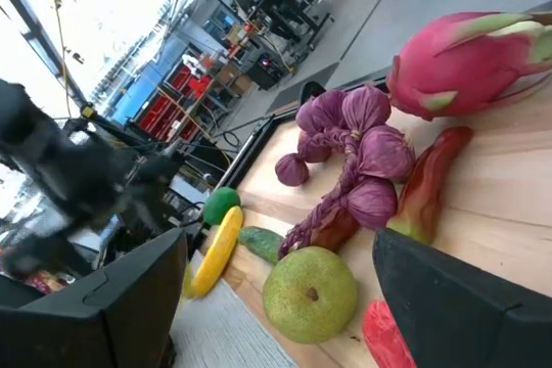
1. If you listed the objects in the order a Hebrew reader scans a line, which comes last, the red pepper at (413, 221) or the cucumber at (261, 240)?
the cucumber
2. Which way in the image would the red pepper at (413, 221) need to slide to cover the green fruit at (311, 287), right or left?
left
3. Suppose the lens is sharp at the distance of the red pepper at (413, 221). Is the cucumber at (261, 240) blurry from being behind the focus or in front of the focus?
behind the focus
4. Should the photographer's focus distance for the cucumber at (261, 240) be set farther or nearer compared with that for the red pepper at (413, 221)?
farther
